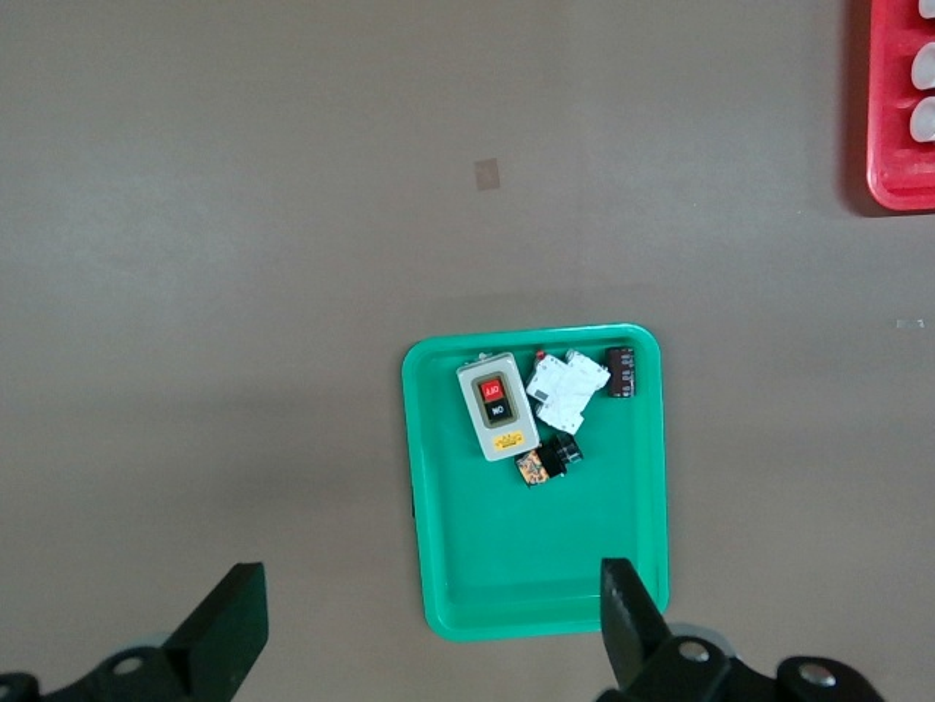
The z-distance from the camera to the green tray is 63.1 centimeters.
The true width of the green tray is 26.7 centimeters.
